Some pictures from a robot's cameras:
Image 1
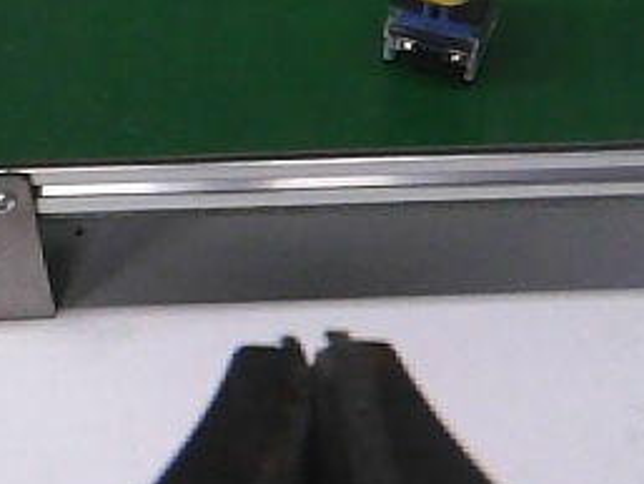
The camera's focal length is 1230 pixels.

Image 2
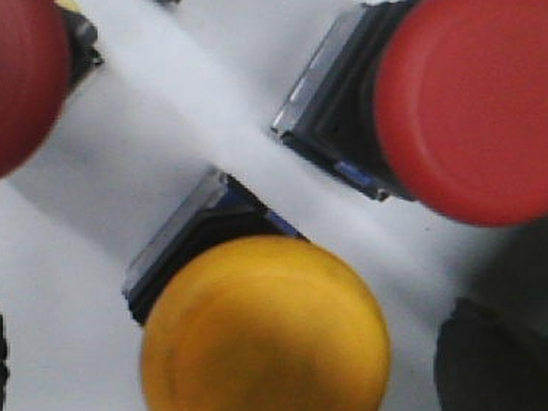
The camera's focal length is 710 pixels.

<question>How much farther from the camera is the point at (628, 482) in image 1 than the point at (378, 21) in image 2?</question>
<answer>22.9 cm</answer>
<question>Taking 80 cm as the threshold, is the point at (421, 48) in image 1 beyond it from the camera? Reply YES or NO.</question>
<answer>NO</answer>
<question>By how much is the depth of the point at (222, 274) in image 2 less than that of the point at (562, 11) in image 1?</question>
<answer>29.6 cm</answer>
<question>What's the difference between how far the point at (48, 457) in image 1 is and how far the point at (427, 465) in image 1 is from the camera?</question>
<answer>27.7 cm</answer>
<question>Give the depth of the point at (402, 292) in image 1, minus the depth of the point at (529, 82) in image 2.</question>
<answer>30.6 cm</answer>
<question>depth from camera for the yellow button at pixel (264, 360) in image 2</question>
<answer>10.6 cm</answer>
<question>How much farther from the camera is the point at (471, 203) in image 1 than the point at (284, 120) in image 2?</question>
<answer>21.0 cm</answer>
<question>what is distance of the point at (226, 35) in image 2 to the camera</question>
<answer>17.3 cm</answer>
